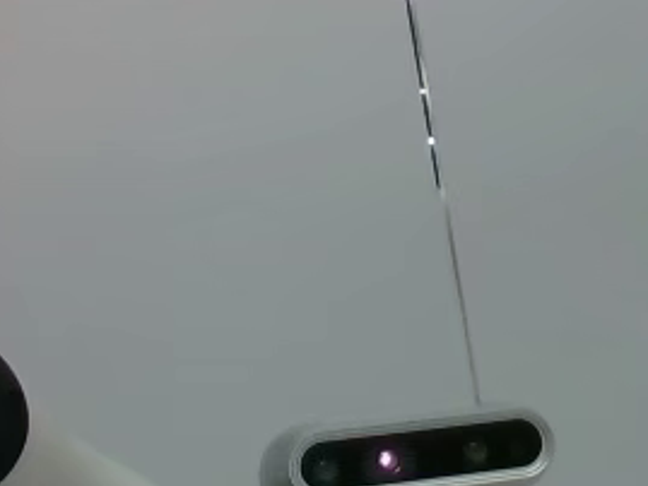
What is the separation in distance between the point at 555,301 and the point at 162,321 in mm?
237

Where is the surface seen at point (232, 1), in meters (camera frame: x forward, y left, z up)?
(0.906, 0.053, 0.144)

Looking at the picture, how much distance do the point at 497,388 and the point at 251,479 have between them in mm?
157

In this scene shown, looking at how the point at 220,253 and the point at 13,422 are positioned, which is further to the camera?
the point at 220,253

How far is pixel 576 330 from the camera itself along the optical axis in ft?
2.914

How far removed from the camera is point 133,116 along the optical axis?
0.891 meters

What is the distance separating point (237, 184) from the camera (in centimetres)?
88.9

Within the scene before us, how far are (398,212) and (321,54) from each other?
0.350 feet

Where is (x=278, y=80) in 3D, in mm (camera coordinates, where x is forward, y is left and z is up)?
(900, 27, 97)

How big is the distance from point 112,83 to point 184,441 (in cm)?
21.6

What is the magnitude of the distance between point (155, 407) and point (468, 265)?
0.205 metres

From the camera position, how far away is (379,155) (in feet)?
2.943

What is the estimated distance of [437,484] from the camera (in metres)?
0.500

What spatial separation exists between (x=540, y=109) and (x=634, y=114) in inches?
2.38

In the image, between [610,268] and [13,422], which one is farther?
[610,268]

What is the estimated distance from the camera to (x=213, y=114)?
0.894 m

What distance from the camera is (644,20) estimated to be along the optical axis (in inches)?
36.28

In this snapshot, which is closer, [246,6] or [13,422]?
[13,422]

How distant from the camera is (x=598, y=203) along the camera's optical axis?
90.1 cm

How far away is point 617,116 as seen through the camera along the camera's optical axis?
911 mm

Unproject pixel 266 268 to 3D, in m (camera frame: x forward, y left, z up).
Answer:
(0.882, 0.034, -0.015)
